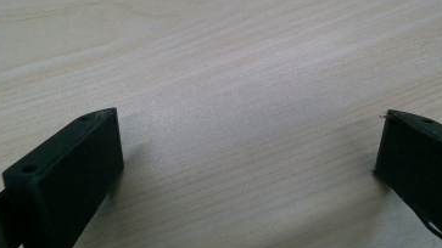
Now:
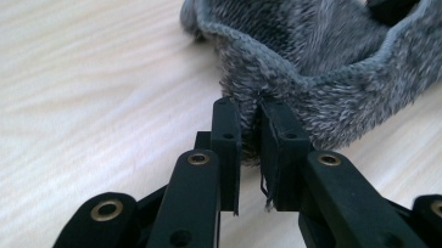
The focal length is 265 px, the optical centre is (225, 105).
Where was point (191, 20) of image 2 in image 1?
out of view
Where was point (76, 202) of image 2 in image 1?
[299, 67]
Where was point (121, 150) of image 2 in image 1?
[340, 26]
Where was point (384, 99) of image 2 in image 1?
out of view
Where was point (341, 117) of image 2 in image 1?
out of view
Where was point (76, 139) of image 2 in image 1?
[288, 6]
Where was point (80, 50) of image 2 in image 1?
out of view
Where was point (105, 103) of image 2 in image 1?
out of view
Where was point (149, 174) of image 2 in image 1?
[377, 55]
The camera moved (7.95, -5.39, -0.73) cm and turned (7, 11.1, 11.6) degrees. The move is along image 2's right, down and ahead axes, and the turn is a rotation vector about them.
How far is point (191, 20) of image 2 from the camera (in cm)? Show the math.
Same point in image 1: out of view, so can't triangulate
Depth by eye ≈ 18.3 cm
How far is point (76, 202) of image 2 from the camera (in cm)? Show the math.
Same point in image 1: (299, 67)
Lens distortion: small
Corrected for the turn = (299, 67) rotated by (-7, -11.1, -11.6) degrees = (240, 92)
Disparity in x = 240 - 76 = 164 px
Pixels from centre = 240 - 225 = 15 px
Depth = (focal length · move right - pixels from centre · move ahead) / disparity = (265 · 7.95 - 15 · (-0.73)) / 164 = (2106.75 - (-10.95)) / 164 = 2117.7 / 164 = 12.9 cm
